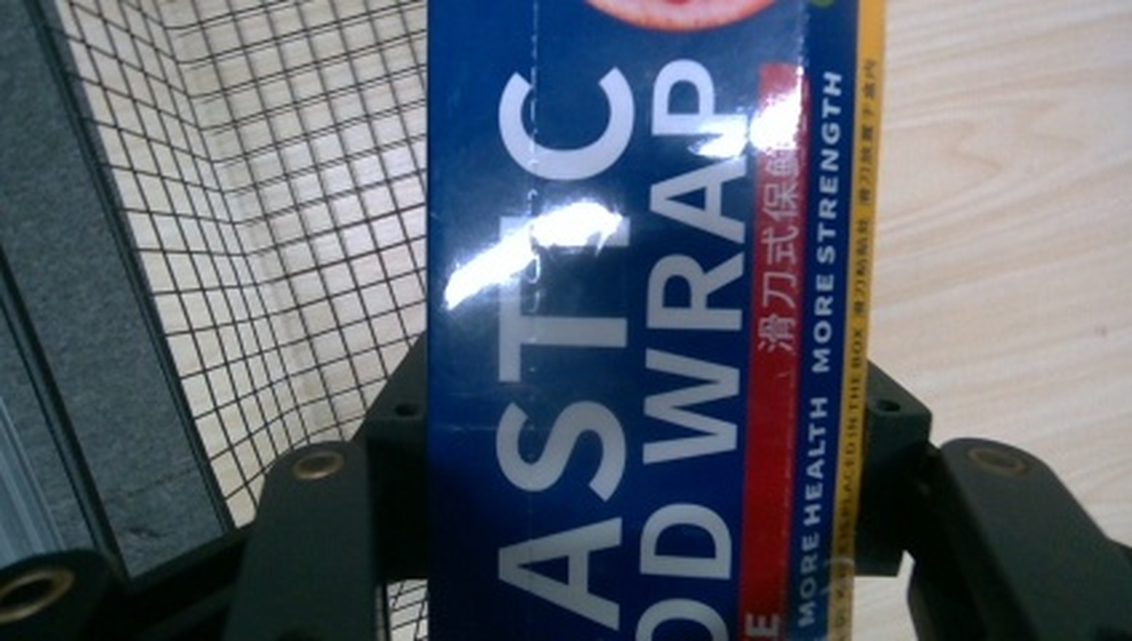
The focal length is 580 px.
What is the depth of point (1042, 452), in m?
0.275
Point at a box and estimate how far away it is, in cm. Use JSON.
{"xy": [655, 126], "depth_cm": 6.3}
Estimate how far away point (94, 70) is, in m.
0.221
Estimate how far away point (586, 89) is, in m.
0.063
